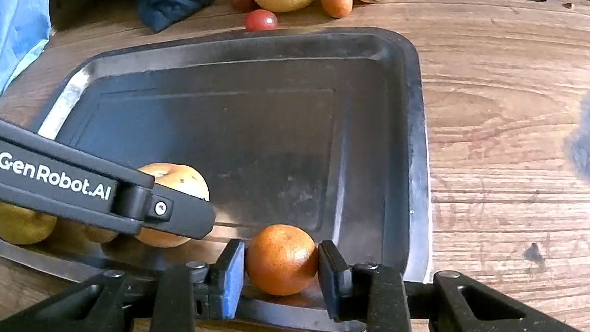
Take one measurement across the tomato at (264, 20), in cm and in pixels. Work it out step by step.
True size ≈ 2.6 cm
Endpoints: (244, 20), (277, 20)
Apparent size = 277 - 244 = 33 px
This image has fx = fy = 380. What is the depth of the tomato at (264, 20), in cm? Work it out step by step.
Distance from the camera = focal length * true size / apparent size = 380 * 2.6 / 33 = 29.9 cm
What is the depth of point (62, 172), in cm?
10.3
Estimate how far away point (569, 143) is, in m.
0.178
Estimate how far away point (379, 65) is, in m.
0.247
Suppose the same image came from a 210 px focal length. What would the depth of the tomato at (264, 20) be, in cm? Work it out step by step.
Distance from the camera = focal length * true size / apparent size = 210 * 2.6 / 33 = 16.5 cm
